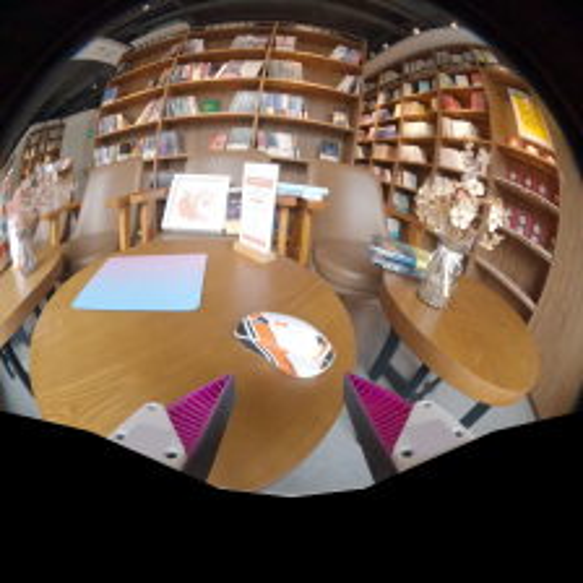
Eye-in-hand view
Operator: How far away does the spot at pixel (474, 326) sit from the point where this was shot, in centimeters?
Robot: Depth: 38.4cm.
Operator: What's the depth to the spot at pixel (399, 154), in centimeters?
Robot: Roughly 233.6cm.
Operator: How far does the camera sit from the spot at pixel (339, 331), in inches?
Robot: Looks like 12.9in.
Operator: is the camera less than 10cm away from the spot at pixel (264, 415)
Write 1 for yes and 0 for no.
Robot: 0
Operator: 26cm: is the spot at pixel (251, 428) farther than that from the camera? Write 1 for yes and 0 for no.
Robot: 0
